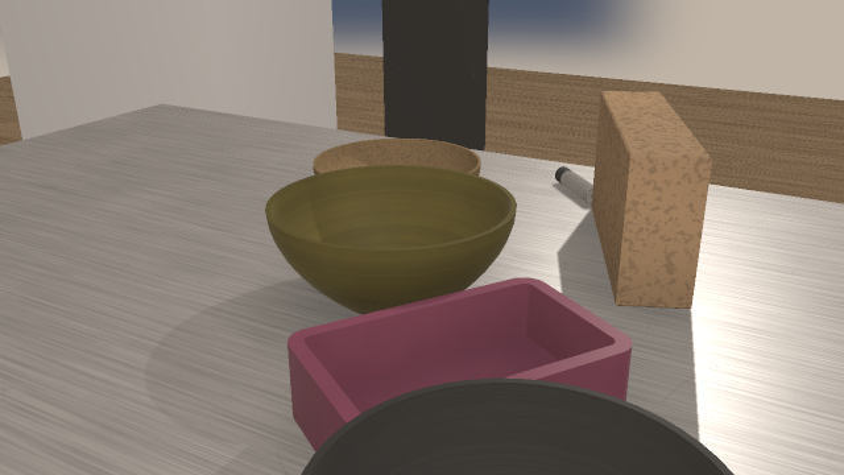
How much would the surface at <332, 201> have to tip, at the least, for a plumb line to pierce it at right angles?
67°

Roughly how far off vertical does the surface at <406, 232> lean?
42°

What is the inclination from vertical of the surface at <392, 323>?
1°

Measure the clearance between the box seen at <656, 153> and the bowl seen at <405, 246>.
45 mm

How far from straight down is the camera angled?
68°

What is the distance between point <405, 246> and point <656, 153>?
129 mm

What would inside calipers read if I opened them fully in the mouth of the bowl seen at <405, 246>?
104 mm

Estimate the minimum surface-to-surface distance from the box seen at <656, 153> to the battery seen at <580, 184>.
4 mm

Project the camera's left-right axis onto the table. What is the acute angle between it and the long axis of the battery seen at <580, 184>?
75°

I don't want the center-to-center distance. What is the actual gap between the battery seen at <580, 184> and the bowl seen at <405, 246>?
110 mm

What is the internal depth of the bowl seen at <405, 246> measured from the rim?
41 mm

